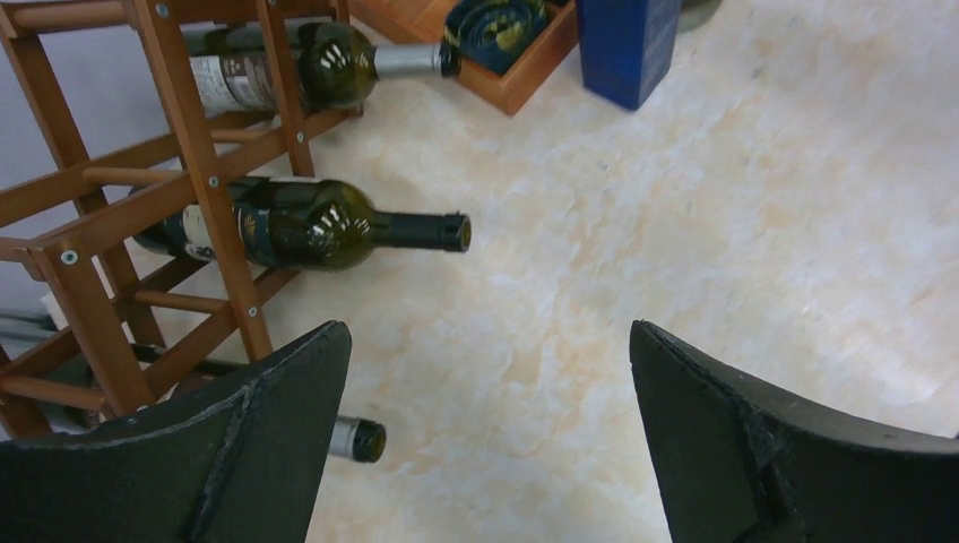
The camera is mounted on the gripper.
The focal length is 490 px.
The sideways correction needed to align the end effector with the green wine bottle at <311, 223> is 0.131 metres left.
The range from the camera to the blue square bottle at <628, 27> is 0.352 metres.
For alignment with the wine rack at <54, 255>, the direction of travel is left.
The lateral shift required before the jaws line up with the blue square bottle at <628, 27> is 0.101 metres right.
